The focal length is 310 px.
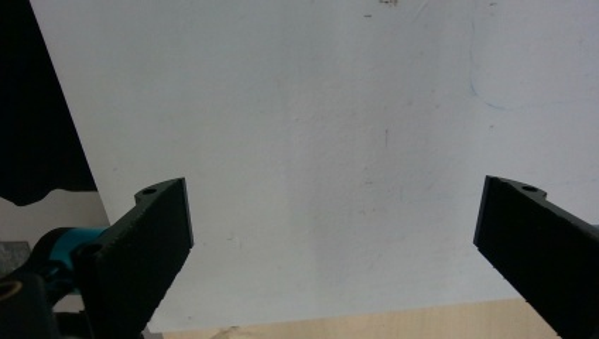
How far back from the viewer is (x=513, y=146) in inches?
9.87

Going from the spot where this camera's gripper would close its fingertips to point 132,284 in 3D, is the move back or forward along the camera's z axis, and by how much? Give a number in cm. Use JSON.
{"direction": "back", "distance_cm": 4.3}

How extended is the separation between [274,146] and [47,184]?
0.970 feet

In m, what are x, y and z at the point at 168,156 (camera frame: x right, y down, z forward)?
(-0.102, -0.010, 0.241)

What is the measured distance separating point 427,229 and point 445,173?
55mm

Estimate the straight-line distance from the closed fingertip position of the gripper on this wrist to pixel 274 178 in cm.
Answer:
14.2

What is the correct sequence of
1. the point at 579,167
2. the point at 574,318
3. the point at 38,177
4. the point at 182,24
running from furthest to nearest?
the point at 38,177 > the point at 579,167 > the point at 182,24 > the point at 574,318

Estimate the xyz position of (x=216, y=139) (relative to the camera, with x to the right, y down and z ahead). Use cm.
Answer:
(-6.4, -2.3, 23.8)

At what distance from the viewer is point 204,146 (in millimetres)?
239

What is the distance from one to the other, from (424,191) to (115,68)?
25.8cm

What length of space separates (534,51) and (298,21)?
17.6 centimetres

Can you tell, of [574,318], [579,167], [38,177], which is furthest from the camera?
[38,177]

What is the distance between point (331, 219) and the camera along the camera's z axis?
0.874 ft

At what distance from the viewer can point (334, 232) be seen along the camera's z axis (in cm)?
27.1

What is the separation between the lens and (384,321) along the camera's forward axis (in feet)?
1.095

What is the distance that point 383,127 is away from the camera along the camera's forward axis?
0.240 metres

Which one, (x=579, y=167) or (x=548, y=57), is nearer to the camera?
(x=548, y=57)

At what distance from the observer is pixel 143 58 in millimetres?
216

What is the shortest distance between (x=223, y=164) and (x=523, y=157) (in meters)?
0.248

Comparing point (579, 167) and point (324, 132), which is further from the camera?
point (579, 167)

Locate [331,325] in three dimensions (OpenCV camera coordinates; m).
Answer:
(0.035, 0.170, 0.333)

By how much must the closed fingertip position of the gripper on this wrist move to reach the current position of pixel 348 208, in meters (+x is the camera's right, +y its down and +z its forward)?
(0.033, 0.027, 0.151)

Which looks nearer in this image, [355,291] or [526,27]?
[526,27]

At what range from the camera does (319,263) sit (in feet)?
0.925

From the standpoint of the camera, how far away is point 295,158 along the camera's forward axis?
0.808 feet

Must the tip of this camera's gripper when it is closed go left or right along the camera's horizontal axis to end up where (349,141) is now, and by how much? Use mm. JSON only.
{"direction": "right", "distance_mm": 31}

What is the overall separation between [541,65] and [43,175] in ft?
1.604
